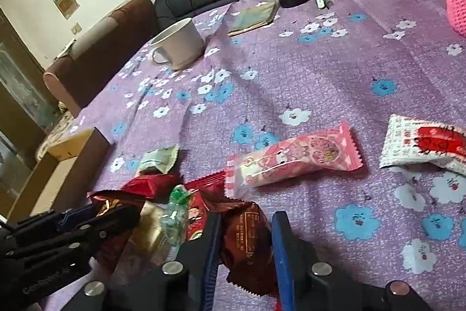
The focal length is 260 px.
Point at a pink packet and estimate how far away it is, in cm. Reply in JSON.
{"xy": [294, 161], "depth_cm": 15.6}
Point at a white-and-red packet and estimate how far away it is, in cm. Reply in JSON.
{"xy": [435, 146], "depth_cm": 11.8}
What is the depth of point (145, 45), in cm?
66.1
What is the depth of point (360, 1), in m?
0.309
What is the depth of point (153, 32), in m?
1.556
